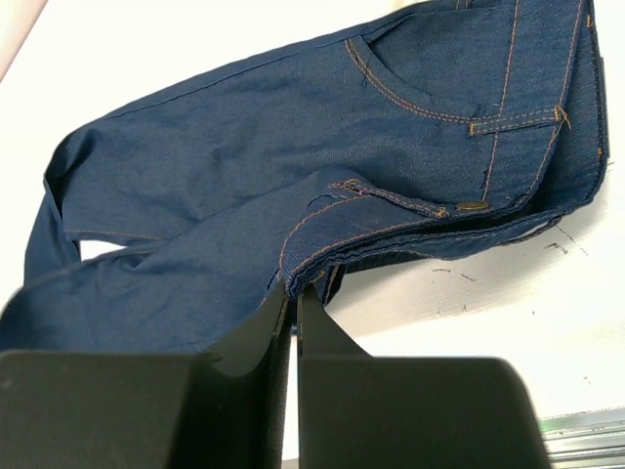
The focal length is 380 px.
The spot at pixel column 27, row 336 and the metal rivet at column 474, row 205 are 74.9 centimetres apart.
For the spot at pixel column 145, row 130 versus the spot at pixel column 556, row 332, the deeper object is the spot at pixel column 145, row 130.
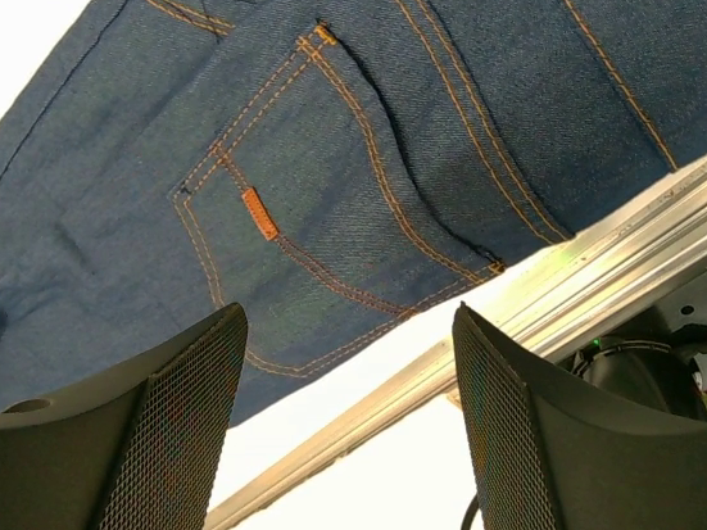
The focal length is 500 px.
The spot at pixel column 222, row 334 and the back pocket at column 343, row 109 are 14.3 centimetres apart.
For the back pocket at column 343, row 109 versus the spot at pixel column 530, row 488, the deeper object is the back pocket at column 343, row 109.
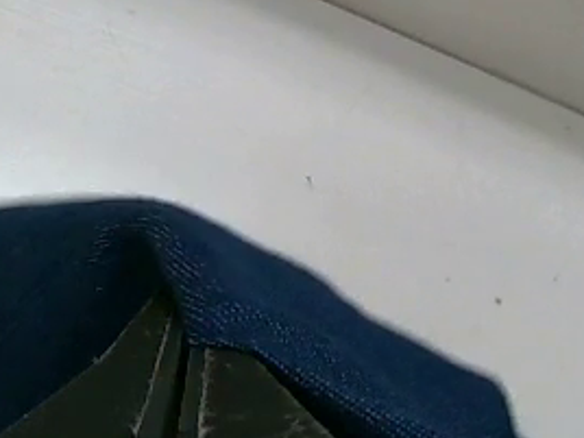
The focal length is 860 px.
The spot at pixel column 188, row 1 and the spot at pixel column 378, row 168 are 21.1 centimetres apart.
